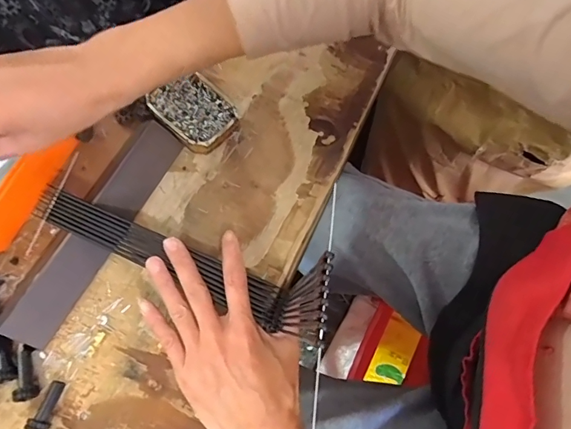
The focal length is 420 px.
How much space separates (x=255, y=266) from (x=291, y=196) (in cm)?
7.7

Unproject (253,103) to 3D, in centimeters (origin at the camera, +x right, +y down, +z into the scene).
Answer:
(-3.3, -11.5, 44.1)

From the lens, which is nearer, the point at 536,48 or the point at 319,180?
the point at 536,48

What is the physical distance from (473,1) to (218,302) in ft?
0.983

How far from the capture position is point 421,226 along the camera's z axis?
467mm

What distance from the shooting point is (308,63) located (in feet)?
1.484

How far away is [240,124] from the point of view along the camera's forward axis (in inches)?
17.09

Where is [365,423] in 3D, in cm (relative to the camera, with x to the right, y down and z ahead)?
(8.0, 20.8, 41.9)

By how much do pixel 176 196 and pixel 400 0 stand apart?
25.6 cm

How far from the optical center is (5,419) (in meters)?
0.350

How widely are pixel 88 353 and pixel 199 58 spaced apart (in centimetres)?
26.1

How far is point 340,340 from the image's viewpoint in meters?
1.038

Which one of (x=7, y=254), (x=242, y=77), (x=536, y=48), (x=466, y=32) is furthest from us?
(x=242, y=77)

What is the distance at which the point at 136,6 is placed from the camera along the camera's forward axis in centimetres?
43.1

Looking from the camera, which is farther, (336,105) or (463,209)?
(463,209)

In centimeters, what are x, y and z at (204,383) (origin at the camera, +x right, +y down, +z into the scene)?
(-6.3, 13.2, 33.3)

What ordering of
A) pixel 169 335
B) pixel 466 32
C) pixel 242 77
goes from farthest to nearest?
pixel 242 77 → pixel 169 335 → pixel 466 32

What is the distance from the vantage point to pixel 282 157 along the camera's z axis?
0.424 m

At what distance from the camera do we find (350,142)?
0.426m

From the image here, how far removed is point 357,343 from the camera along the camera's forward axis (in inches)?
40.83

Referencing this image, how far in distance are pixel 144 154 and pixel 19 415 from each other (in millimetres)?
242

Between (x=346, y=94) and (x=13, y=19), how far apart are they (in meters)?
0.334

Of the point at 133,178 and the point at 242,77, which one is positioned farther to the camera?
the point at 242,77
